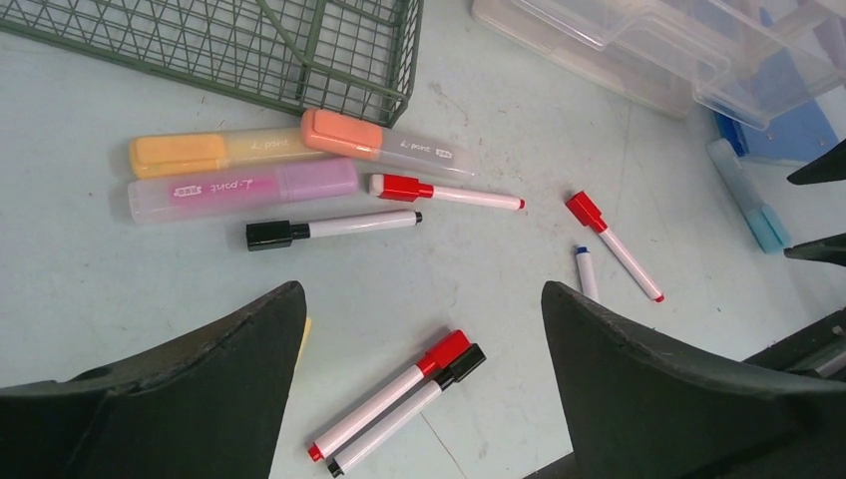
[request] Could you tell me the width of the yellow highlighter at (166, 155), in centimetres? Number only.
[reply] 2.0
[request] how far the orange highlighter at (336, 134) from the yellow highlighter at (166, 155)
(in centimetres) Number only.
[reply] 8.9
[request] Identify the one closer to the camera: the red-capped marker at (586, 212) or the orange highlighter at (336, 134).
[reply] orange highlighter
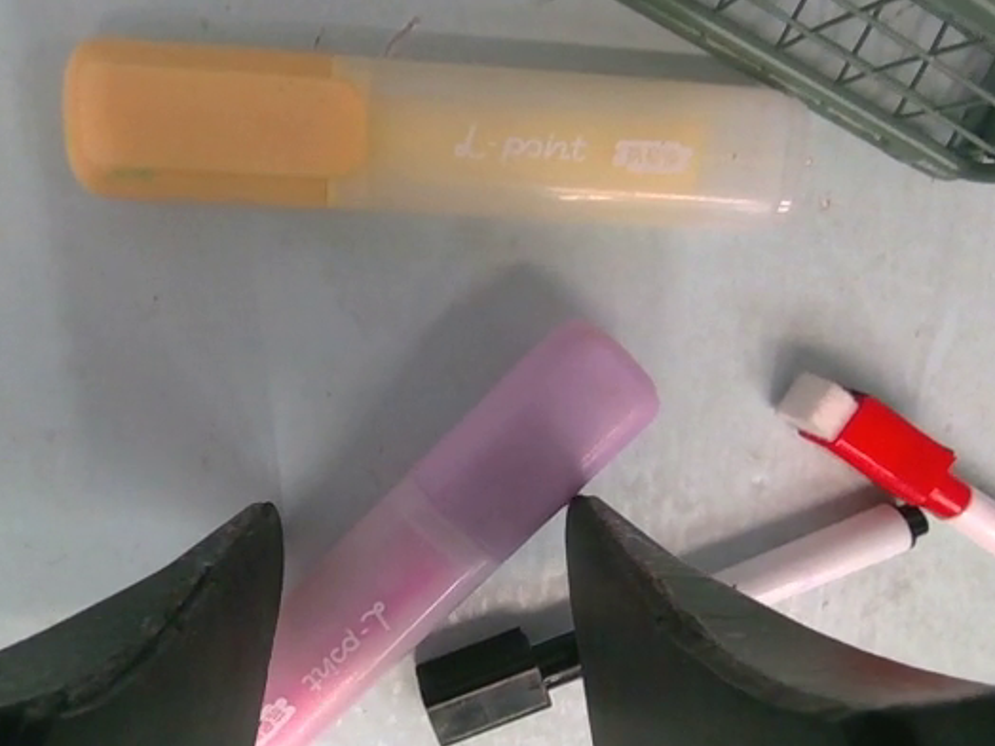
[request] how far the purple highlighter at (574, 403) from the yellow highlighter at (204, 124)
(in centimetres) Number only.
[reply] 7.2
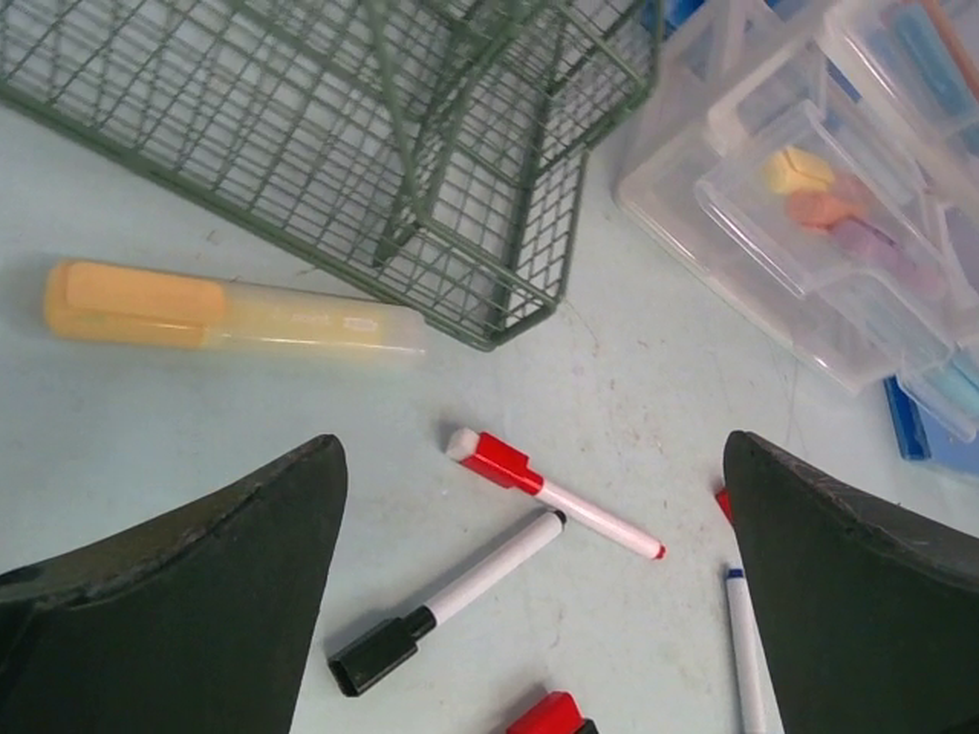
[request] how far the purple highlighter at (866, 243) from the yellow highlighter at (109, 305)
(in centimetres) Number only.
[reply] 31.9
